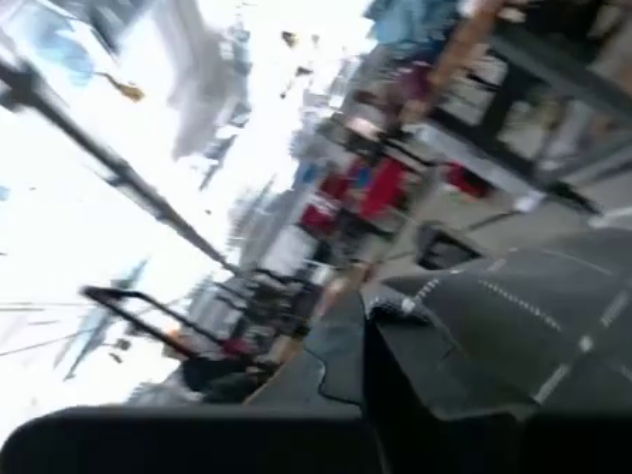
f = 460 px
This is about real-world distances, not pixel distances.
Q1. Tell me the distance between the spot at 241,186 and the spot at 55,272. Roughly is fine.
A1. Approx. 182 centimetres

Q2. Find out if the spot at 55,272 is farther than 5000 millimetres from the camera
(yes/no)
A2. No

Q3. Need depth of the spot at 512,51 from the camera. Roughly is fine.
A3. Approx. 127 centimetres

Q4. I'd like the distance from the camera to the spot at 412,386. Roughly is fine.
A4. Approx. 7 centimetres

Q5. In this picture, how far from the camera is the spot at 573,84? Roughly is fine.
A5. Approx. 124 centimetres

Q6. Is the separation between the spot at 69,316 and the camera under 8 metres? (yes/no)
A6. Yes

